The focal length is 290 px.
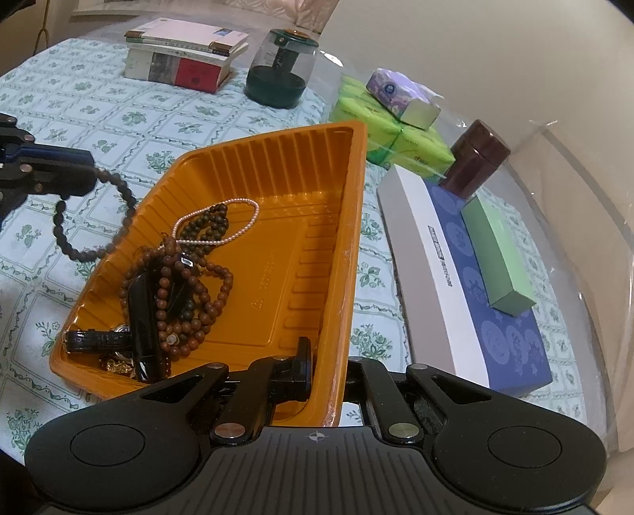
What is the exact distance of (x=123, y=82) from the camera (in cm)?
40.0

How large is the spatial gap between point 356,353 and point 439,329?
0.298 feet

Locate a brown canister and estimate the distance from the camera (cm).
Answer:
(476, 159), 53.0 cm

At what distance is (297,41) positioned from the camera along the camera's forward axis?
41.6cm

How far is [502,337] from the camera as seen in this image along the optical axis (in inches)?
12.63

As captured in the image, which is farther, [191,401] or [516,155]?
[516,155]

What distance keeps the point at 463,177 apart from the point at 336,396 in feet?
2.025

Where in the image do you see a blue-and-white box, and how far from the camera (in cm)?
(468, 277), 35.3 cm

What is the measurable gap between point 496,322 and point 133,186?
48.0cm

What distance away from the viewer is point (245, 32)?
881mm

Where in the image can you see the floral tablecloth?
[79,103]

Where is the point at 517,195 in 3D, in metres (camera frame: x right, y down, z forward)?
(0.836, -0.327, 0.993)

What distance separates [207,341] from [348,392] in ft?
0.405

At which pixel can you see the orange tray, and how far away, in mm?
(345, 222), 146 mm

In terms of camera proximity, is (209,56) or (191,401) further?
(209,56)

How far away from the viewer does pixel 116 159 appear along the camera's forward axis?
0.973 ft

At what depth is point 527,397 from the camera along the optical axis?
1.217 ft

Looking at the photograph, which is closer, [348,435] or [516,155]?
[348,435]

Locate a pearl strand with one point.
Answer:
[238, 222]

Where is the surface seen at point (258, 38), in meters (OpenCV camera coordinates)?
(-0.220, -0.905, 0.855)

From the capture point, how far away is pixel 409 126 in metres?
0.503

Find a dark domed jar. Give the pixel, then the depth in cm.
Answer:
[279,75], 47.1 cm

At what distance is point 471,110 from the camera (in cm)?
116.4
